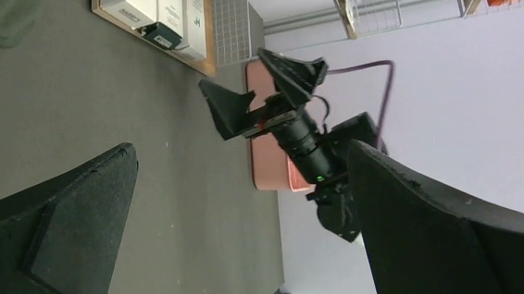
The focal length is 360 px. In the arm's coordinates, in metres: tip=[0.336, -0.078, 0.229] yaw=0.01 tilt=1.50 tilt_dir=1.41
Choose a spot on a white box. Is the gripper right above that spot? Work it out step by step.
White box: pixel (193, 46)
Spot straight below the gripper: left of the picture
Gap right in the picture ≈ 0.205 m
Gap up in the picture ≈ 0.252 m
Picture right, in the arm's axes = (cos(yaw), sin(yaw)) = (cos(0.01), sin(0.01)) = (1.000, 0.010)
Picture up, in the arm's axes = (-sin(yaw), cos(yaw)) = (-0.010, 1.000)
Move = gap right × picture right + gap up × picture up = 0.205 × (1.000, 0.010) + 0.252 × (-0.010, 1.000) = (0.202, 0.254) m
New position = tip + move = (0.336, -0.078) + (0.202, 0.254) = (0.538, 0.176) m
Distance to move = √(0.202² + 0.254²) = 0.325 m
Lined up (within 0.02 m)? 0.325 ≥ 0.02, so no
